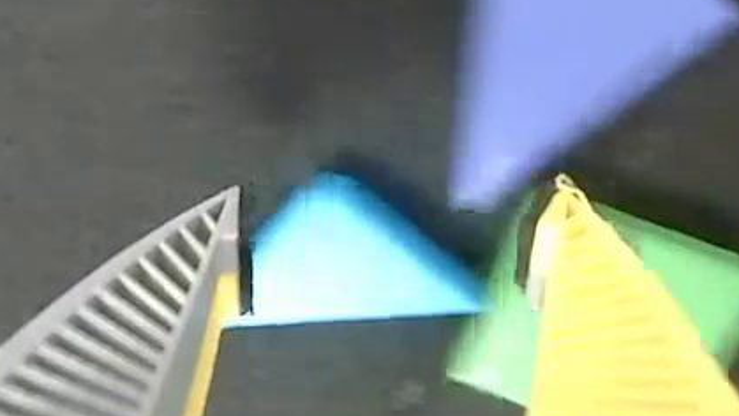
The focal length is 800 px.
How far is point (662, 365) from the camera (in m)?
0.090
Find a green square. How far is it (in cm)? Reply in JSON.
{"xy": [718, 286], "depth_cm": 11.9}
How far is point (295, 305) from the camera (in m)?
0.130
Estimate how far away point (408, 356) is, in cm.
13.9
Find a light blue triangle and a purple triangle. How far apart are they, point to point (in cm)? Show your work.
Light blue triangle: at (337, 258), depth: about 12.7 cm
Purple triangle: at (593, 2), depth: about 11.2 cm
Gap across the image: about 5.2 cm
Depth gap = 12.7 - 11.2 = 1.5 cm
Distance = sqrt(gap across the image^2 + depth gap^2) = sqrt(5.2^2 + 1.5^2) = 5.4 cm
